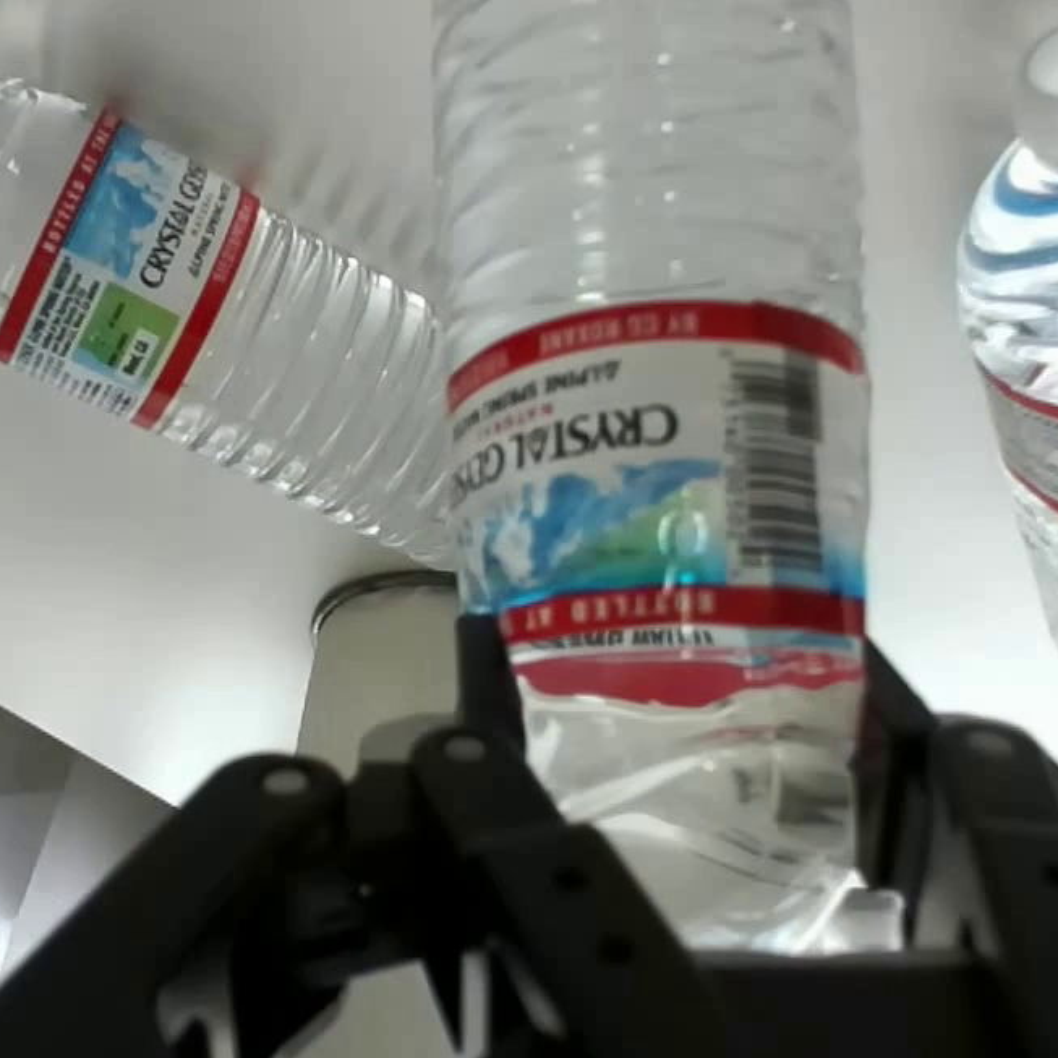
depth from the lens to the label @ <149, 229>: 26.6 centimetres
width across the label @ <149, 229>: 4.0 centimetres
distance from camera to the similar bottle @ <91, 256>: 26.2 centimetres
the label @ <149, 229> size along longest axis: 6.1 centimetres
